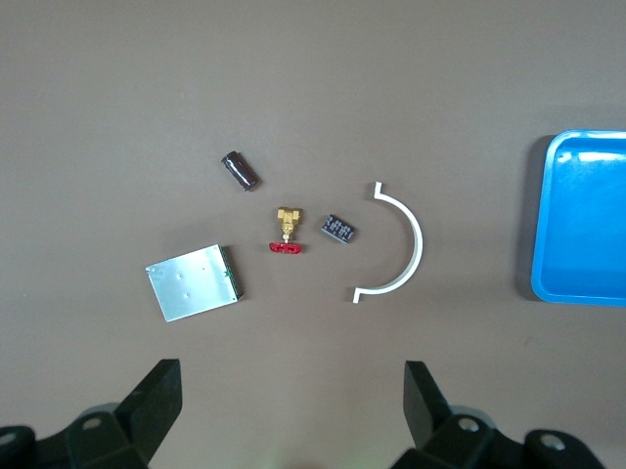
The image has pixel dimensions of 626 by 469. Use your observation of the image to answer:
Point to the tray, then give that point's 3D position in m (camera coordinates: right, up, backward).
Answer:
(587,220), at (0.430, 0.029, -0.595)

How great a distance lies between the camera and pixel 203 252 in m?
0.61

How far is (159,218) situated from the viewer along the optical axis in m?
0.64

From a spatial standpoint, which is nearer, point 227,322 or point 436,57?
point 436,57

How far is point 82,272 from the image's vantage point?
0.66m

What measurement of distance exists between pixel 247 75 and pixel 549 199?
0.50 m

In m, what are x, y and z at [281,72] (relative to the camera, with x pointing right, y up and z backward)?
(-0.055, 0.262, -0.597)

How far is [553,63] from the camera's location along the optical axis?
1.870 feet

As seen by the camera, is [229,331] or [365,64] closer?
[365,64]

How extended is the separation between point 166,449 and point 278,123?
625 millimetres

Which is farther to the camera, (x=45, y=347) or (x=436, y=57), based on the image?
(x=45, y=347)

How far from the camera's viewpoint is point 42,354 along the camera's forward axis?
688 mm

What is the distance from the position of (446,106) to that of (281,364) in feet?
1.67

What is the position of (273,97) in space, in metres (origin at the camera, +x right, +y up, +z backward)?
(-0.068, 0.225, -0.603)

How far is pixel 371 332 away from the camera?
645 mm

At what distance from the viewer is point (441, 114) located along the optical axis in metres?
0.59

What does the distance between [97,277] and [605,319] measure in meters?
0.86

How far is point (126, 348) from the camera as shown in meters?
0.68
